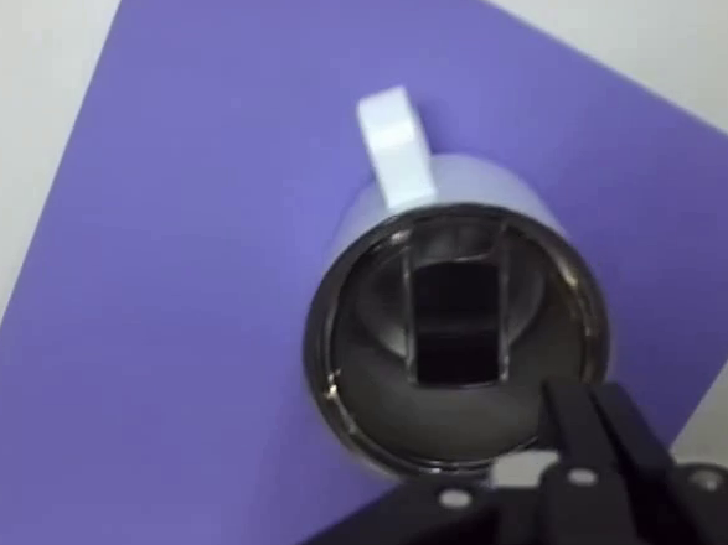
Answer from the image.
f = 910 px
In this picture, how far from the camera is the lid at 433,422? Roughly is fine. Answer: Along the camera's viewing axis, the lid at 433,422 is 25 centimeters out.
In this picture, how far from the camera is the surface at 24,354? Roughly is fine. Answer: Along the camera's viewing axis, the surface at 24,354 is 37 centimeters out.
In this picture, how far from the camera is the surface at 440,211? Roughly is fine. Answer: Along the camera's viewing axis, the surface at 440,211 is 23 centimeters out.
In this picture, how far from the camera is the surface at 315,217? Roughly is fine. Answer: Along the camera's viewing axis, the surface at 315,217 is 34 centimeters out.
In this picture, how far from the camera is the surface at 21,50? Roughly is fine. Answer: Along the camera's viewing axis, the surface at 21,50 is 34 centimeters out.
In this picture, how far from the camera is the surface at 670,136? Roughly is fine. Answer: Along the camera's viewing axis, the surface at 670,136 is 33 centimeters out.
